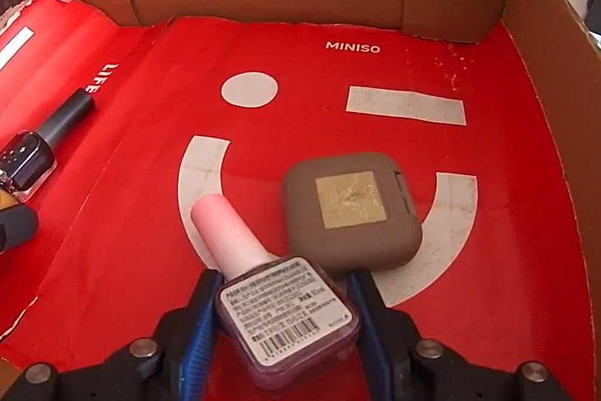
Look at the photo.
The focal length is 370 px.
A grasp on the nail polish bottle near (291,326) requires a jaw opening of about 31 mm.
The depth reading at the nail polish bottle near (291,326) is 94 mm.
